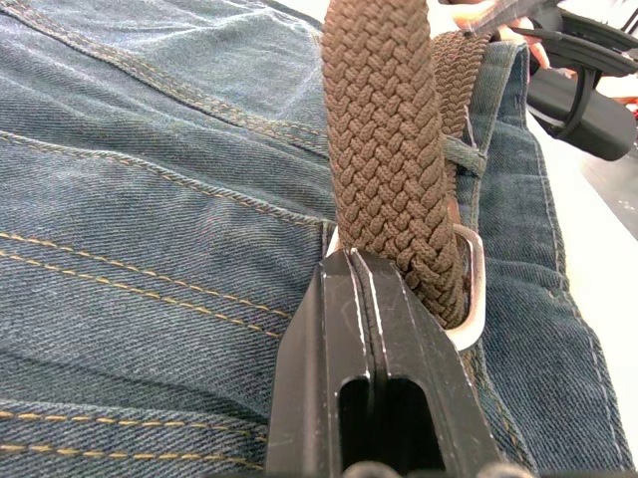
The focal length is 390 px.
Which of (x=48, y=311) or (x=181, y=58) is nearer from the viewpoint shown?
(x=48, y=311)

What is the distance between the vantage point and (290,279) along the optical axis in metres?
0.105

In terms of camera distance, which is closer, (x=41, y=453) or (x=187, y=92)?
(x=41, y=453)

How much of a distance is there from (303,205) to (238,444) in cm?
7.5

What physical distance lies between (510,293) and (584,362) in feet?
0.088

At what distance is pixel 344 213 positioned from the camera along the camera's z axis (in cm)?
9.3

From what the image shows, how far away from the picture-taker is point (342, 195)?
93 mm

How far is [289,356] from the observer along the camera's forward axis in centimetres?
6.3

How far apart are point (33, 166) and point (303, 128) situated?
0.100 meters

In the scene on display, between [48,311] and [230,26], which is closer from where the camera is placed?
[48,311]

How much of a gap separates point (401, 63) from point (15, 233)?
102 millimetres

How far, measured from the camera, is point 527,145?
0.195 metres

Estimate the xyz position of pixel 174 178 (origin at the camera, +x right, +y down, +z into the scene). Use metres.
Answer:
(-0.043, -0.018, 0.121)

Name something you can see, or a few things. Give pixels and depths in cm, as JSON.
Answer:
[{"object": "buckle", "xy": [469, 289], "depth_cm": 9.3}, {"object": "braided belt", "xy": [384, 149], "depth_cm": 8.8}]

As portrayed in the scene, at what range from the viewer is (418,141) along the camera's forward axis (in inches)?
3.43

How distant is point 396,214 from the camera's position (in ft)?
0.285

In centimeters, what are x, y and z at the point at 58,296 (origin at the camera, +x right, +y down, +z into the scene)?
(-5.9, 1.4, 8.9)

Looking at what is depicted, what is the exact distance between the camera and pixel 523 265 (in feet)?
0.453
